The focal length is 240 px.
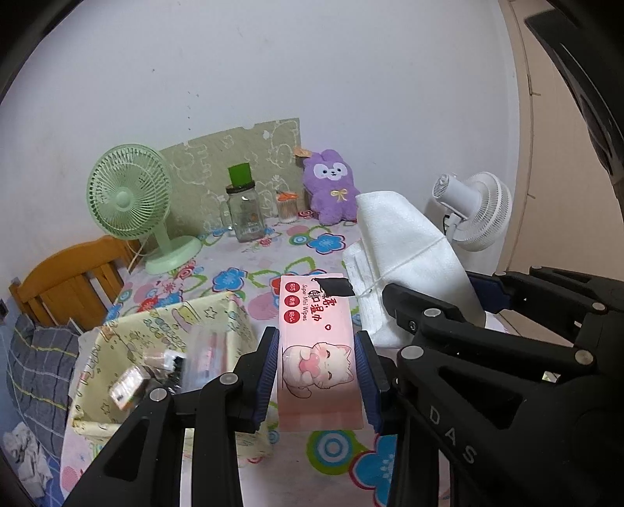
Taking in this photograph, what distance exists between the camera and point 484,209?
0.597 meters

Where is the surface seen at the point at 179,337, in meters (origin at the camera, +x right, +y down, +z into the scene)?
(-0.165, 0.079, 0.254)

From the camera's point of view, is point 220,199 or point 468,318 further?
point 220,199

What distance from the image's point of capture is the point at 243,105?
0.508m

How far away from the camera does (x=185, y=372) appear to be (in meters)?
0.177

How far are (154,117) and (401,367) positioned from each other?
0.750m

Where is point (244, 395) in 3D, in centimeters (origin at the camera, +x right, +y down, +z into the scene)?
(-2.4, 4.2, 7.2)

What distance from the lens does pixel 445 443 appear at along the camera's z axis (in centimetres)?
4.0

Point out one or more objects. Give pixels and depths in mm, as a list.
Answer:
- green lid (240, 175): 494 mm
- yellow basket (116, 343): 223 mm
- small cotton-swab jar (287, 206): 614 mm
- green desk fan (132, 203): 363 mm

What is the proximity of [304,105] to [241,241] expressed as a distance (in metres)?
0.414

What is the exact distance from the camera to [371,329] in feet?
0.441

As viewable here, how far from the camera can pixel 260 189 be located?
652 millimetres

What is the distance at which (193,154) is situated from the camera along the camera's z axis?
0.543 m

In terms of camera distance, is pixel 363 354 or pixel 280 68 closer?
pixel 363 354

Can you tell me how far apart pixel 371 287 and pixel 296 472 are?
18.9 cm

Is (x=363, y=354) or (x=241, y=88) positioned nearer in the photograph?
(x=363, y=354)

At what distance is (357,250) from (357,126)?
63.5 cm

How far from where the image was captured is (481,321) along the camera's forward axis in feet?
0.354
